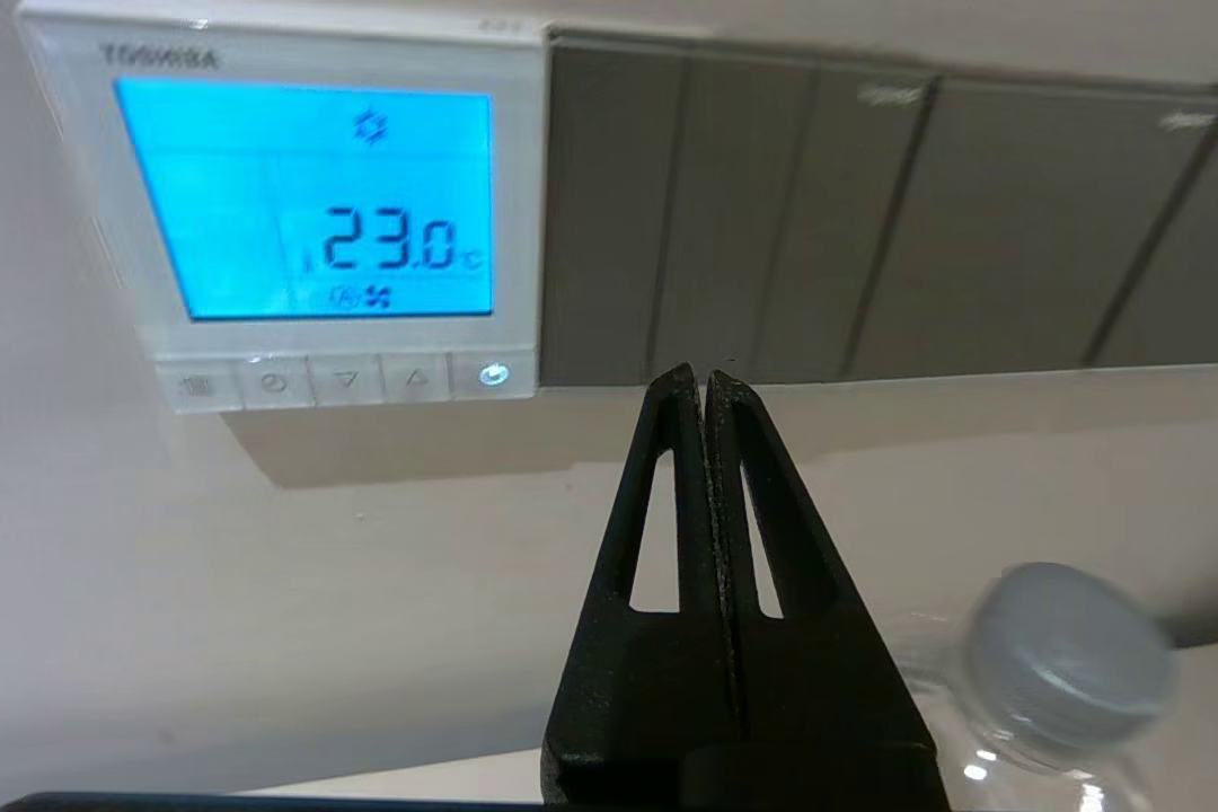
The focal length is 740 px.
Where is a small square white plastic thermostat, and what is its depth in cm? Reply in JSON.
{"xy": [277, 209], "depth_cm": 14.8}
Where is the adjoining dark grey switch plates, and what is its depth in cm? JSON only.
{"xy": [911, 227], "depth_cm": 18.3}
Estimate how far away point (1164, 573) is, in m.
0.355
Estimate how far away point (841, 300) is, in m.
0.192
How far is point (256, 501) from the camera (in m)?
0.216
